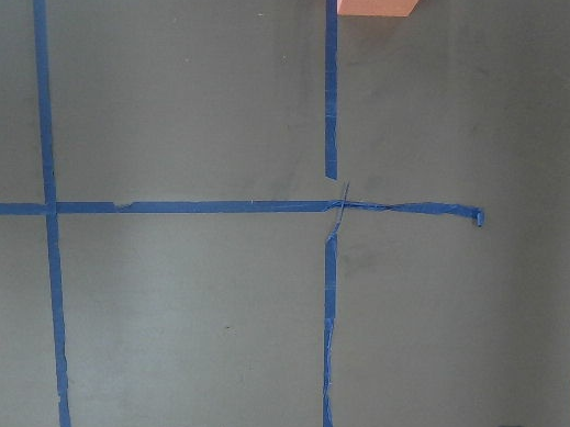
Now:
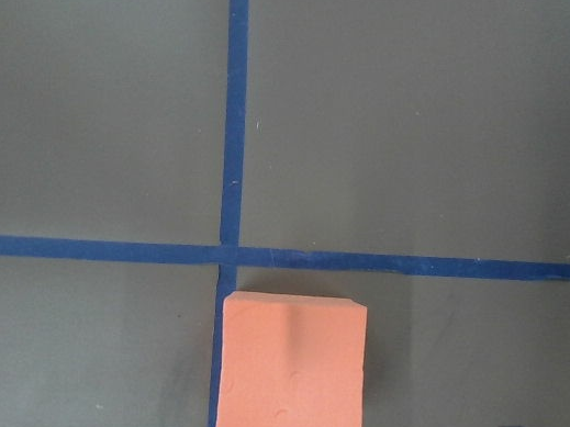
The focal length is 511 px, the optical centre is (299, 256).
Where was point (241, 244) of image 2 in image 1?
out of view
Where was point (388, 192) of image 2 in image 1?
out of view
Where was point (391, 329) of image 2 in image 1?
out of view
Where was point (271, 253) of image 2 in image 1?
out of view
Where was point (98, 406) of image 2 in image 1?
[258, 18]
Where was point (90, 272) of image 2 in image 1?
out of view
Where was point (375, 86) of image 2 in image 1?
out of view
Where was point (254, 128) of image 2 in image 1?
out of view
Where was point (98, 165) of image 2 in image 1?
out of view
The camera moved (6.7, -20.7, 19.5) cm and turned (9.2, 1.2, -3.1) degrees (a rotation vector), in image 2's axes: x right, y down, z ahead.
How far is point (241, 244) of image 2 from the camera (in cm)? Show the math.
Same point in image 1: out of view, so can't triangulate
Depth by eye ≈ 26.0 cm
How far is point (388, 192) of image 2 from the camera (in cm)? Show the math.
Same point in image 1: out of view, so can't triangulate
Depth by eye ≈ 26.3 cm
